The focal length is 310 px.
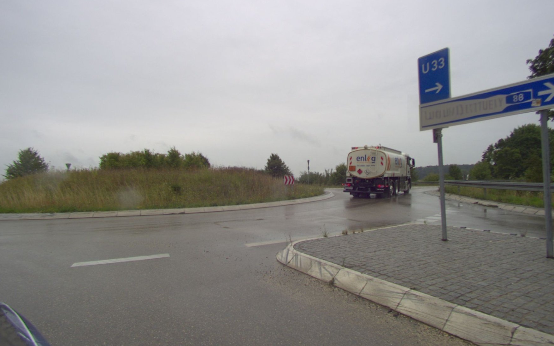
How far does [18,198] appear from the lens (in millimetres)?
12737

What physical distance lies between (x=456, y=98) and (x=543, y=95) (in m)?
1.23

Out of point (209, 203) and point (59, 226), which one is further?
point (209, 203)

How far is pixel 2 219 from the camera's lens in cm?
1087

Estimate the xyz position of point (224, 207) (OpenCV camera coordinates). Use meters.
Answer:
(-2.18, 1.39, 13.01)

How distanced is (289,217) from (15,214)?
9.87 meters

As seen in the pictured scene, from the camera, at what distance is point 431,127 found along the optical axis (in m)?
6.03

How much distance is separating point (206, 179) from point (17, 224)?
371 inches

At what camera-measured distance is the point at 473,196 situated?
16.2 m

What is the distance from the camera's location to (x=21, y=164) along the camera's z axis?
41.3 meters

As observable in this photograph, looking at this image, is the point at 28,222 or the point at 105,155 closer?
the point at 28,222

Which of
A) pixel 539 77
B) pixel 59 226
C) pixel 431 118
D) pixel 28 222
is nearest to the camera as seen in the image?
pixel 539 77

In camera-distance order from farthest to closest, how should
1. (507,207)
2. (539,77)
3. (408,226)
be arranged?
(507,207)
(408,226)
(539,77)

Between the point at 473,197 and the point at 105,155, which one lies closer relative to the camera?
the point at 473,197

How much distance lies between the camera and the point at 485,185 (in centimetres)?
1515

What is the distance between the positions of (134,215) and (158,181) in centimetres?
571

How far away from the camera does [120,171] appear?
2011 centimetres

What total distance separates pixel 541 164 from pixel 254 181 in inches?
684

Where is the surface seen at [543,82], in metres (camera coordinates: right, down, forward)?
(3.74, -1.24, 4.43)

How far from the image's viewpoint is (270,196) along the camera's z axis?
51.7 feet

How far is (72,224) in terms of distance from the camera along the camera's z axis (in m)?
10.5

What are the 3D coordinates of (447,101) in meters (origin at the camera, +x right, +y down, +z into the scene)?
(3.03, -1.24, 5.62)

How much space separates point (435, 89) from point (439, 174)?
63.6m
